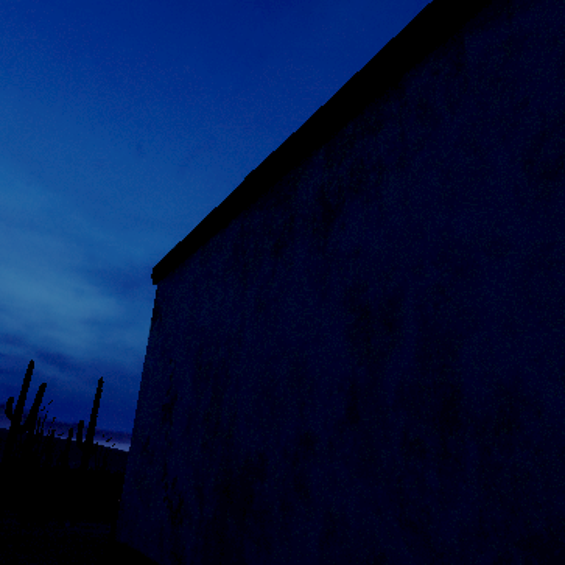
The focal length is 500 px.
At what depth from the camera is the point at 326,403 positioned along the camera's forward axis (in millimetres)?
3133

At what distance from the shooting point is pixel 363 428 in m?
2.81

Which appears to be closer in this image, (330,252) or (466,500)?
(466,500)

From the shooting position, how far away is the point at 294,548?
10.2ft

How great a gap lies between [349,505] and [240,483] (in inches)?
49.8

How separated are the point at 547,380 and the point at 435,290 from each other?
68 centimetres

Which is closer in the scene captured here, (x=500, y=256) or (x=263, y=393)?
(x=500, y=256)

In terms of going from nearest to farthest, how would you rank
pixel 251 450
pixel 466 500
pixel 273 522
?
pixel 466 500, pixel 273 522, pixel 251 450

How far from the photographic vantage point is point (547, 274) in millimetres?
2070

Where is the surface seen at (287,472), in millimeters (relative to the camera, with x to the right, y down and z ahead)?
(15, 1178, 3336)

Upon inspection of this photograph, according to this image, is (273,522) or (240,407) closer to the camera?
(273,522)

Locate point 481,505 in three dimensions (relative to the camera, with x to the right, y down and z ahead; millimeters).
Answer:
(764, 849, 2141)

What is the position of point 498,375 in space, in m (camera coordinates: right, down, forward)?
(0.87, 0.36, 2.17)

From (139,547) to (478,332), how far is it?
4.57 metres

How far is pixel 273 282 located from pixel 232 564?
6.52 feet

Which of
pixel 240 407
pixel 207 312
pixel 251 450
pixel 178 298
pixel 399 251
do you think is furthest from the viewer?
pixel 178 298

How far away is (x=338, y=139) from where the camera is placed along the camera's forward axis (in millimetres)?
3657

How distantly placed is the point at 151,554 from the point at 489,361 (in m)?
4.16

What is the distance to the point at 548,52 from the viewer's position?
224 cm

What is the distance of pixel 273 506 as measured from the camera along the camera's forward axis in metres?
3.39

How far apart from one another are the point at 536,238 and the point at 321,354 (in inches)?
60.2

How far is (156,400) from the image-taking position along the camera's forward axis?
598 cm

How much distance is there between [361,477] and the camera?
2747mm
